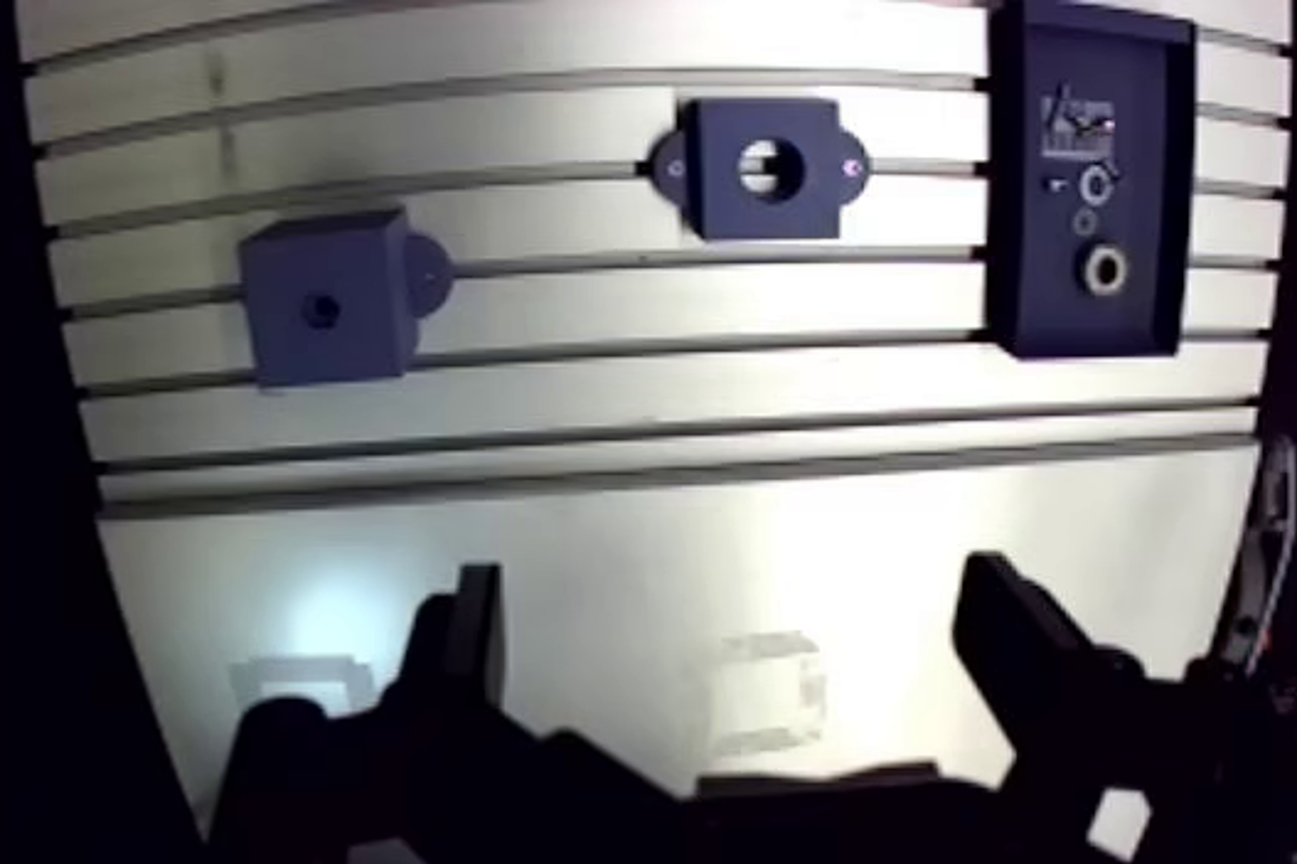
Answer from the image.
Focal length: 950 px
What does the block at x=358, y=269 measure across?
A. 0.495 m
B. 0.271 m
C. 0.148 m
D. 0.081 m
D.
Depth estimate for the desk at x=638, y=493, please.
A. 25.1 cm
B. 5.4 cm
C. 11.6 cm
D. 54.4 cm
D.
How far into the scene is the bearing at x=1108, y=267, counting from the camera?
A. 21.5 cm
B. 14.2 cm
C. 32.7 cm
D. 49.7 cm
D.
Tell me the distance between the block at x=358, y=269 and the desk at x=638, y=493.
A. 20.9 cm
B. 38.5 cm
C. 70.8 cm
A.
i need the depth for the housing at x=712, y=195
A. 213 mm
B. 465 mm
B.
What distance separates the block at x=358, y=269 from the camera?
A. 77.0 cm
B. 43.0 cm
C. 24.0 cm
B.
